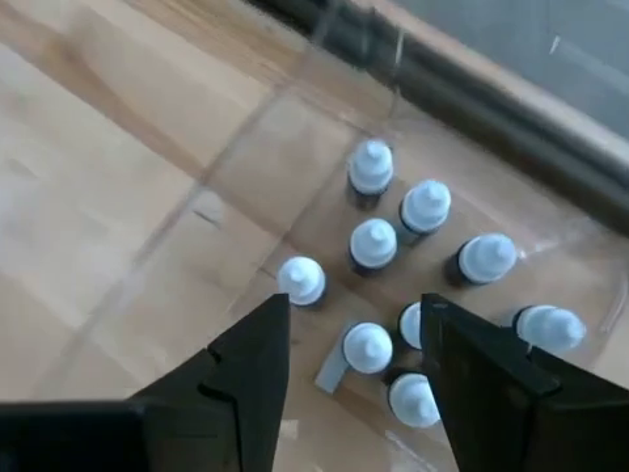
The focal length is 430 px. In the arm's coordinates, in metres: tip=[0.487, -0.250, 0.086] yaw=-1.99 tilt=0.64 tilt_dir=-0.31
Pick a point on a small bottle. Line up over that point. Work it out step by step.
Small bottle: pixel (374, 235)
Where the gripper would land: (359, 322)
Offset right in the image ≈ 0.005 m
Offset up in the image ≈ 0.032 m
Image right, in the arm's axes = (cos(yaw), sin(yaw)) = (cos(-1.99), sin(-1.99)) = (-0.407, -0.913)
Image up, in the arm's axes = (-sin(yaw), cos(yaw)) = (0.913, -0.407)
Move = offset right × image right + offset up × image up = 0.005 × (-0.407, -0.913) + 0.032 × (0.913, -0.407) = (0.027, -0.018) m
Target = tip + move = (0.487, -0.250) + (0.027, -0.018) = (0.514, -0.268) m
Distance to move = √(0.027² + (-0.018)²) = 0.032 m
Lined up already (within 0.02 m)? 0.032 ≥ 0.02, so no
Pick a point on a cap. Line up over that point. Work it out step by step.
Cap: pixel (368, 346)
Where the gripper would land: (359, 322)
Offset right in the image ≈ 0.004 m
Offset up in the image ≈ -0.008 m
Image right, in the arm's axes = (cos(yaw), sin(yaw)) = (cos(-1.99), sin(-1.99)) = (-0.407, -0.913)
Image up, in the arm's axes = (-sin(yaw), cos(yaw)) = (0.913, -0.407)
Move = offset right × image right + offset up × image up = 0.004 × (-0.407, -0.913) + (-0.008) × (0.913, -0.407) = (-0.009, 0.000) m
Target = tip + move = (0.487, -0.250) + (-0.009, 0.000) = (0.478, -0.250) m
Distance to move = √((-0.009)² + 0.000²) = 0.009 m
Lined up already (within 0.02 m)? 0.009 < 0.02, so yes
